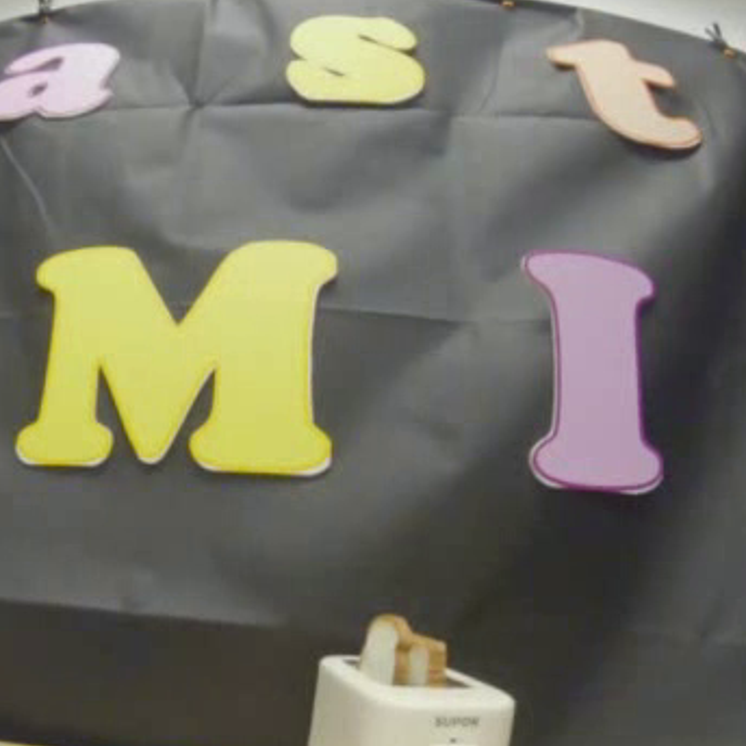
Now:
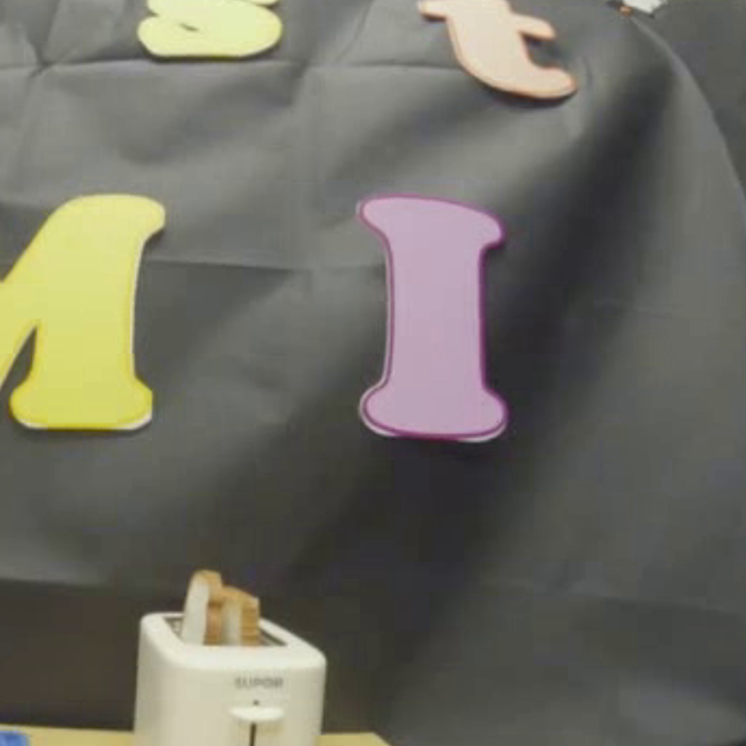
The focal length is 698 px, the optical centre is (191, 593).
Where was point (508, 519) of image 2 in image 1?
[661, 568]
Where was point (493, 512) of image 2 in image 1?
[647, 561]
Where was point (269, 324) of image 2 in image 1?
[441, 375]
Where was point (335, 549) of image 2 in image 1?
[503, 596]
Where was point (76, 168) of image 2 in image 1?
[242, 211]
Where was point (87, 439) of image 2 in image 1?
[266, 483]
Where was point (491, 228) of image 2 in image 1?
[644, 284]
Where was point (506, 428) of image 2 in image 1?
[662, 480]
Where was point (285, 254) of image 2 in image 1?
[451, 306]
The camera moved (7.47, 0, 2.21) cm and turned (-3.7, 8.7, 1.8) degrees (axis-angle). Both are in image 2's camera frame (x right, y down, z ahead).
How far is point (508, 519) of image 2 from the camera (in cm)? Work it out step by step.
Match in image 1: (661, 568)
Lens distortion: too large to triangulate
Depth: about 67.6 cm
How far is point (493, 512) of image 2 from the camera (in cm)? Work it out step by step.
Match in image 1: (647, 561)
Lens distortion: too large to triangulate
Depth: about 67.9 cm
